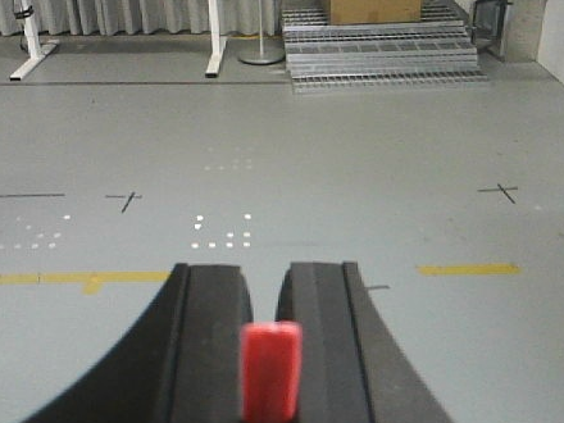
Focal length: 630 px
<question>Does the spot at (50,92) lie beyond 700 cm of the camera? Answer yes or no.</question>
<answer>no</answer>
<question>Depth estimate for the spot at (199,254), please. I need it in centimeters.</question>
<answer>186.2 cm</answer>
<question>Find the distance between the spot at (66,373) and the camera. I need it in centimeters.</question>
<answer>150.0 cm</answer>
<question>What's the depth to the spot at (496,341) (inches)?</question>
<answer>61.7 in</answer>
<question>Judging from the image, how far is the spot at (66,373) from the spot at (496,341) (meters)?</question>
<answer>1.010 m</answer>
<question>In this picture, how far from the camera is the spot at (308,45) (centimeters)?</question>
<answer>314.0 cm</answer>
